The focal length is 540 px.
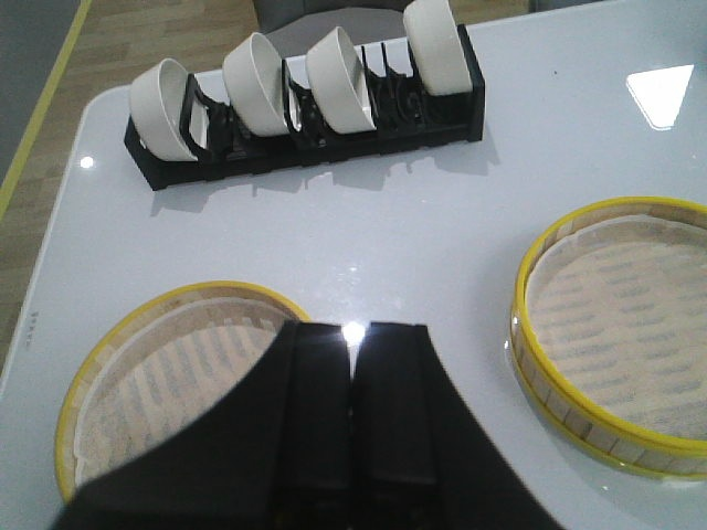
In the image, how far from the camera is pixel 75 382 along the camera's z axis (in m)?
0.451

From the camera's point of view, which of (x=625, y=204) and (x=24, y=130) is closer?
(x=625, y=204)

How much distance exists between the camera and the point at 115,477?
6.6cm

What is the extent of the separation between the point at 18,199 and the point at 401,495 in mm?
2249

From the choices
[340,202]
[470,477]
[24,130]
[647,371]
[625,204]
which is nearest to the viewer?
[470,477]

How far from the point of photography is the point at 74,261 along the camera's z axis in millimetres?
614

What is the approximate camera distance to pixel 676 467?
0.380m

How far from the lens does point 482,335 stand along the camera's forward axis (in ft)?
1.622

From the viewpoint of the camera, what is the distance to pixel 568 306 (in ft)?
1.519

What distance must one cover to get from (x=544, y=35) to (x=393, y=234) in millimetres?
388

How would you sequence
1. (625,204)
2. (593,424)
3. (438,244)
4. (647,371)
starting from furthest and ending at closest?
(438,244) → (625,204) → (647,371) → (593,424)

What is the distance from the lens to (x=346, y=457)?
77 millimetres

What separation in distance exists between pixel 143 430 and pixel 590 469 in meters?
0.362

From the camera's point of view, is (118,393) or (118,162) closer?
(118,393)

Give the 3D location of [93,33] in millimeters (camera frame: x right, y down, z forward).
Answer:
(-1258, -997, 2633)

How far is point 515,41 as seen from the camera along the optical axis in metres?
0.746

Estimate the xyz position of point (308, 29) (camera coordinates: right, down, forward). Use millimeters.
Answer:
(-118, -545, 1402)

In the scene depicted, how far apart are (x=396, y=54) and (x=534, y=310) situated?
1.471 feet

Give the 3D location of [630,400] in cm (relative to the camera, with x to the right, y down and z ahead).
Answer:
(20.7, 12.0, 41.0)

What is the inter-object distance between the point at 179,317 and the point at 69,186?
0.300 metres

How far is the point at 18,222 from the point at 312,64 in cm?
171.1

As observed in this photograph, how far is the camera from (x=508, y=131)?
646mm
